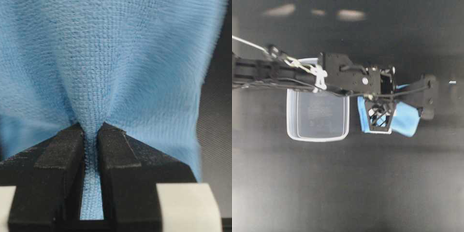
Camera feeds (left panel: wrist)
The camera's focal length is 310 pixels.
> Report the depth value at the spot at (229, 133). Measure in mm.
About 193 millimetres.
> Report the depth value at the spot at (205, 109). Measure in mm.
About 189 millimetres.
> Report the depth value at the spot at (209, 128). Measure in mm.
About 192 millimetres.
